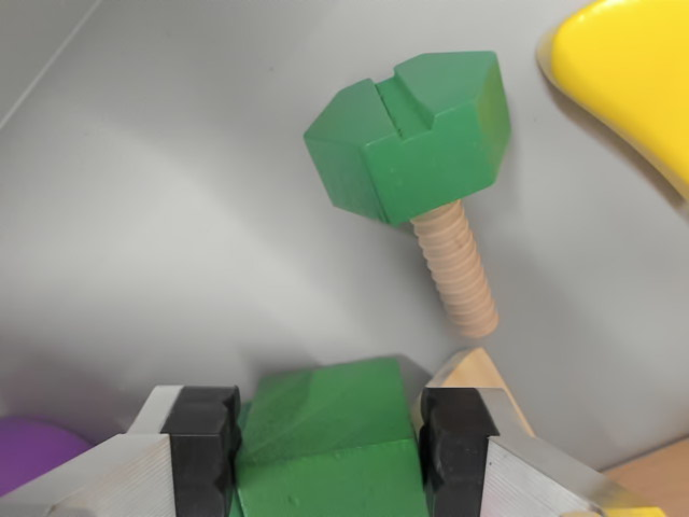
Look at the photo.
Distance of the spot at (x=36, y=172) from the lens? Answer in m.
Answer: The depth is 0.11 m.
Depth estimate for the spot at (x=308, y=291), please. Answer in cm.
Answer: I'd estimate 13 cm.
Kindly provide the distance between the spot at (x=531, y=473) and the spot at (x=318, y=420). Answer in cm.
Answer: The distance is about 4 cm.
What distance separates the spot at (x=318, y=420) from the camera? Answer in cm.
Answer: Around 11 cm.
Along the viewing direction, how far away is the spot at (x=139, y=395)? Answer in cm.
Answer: Approximately 13 cm.
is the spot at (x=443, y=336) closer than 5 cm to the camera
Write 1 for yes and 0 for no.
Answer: 0
